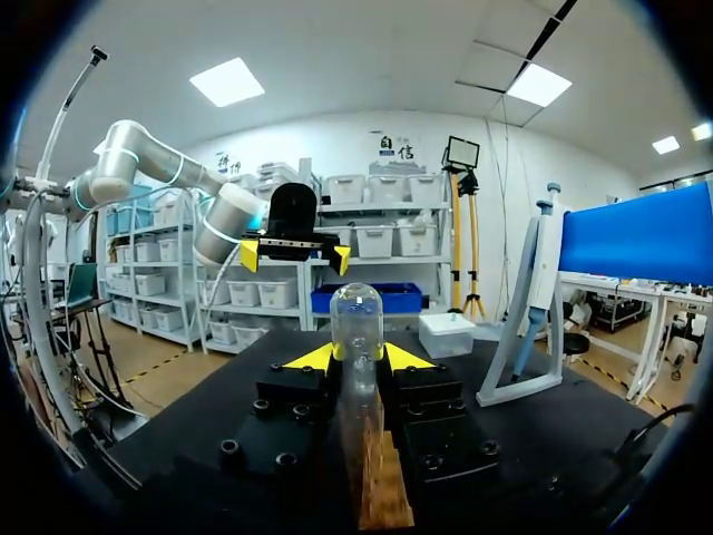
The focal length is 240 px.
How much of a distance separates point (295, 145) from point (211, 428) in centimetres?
268.3

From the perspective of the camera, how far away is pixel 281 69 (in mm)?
1501

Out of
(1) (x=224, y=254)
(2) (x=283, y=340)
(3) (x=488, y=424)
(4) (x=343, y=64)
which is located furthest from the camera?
(4) (x=343, y=64)

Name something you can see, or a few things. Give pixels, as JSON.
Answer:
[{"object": "clear test tube", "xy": [357, 318]}, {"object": "rack", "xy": [382, 495]}]

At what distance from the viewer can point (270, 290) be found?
1835mm

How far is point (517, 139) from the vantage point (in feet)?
7.203

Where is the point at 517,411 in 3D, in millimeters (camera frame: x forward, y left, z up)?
(222, -219, -212)

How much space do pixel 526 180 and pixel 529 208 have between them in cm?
36.4

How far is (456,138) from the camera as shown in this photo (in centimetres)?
143.2

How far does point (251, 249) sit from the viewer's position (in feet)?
0.718

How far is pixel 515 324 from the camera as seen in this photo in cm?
25.6

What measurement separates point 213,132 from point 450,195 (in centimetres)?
293.3

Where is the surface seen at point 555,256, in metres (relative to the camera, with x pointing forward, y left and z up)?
(0.188, -0.207, 0.004)

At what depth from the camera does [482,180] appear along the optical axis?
87.69 inches

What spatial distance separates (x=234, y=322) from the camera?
199.7 cm

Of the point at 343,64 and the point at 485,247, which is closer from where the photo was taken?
the point at 343,64

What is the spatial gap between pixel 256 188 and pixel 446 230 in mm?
1735

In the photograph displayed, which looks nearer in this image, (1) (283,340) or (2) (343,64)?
(1) (283,340)
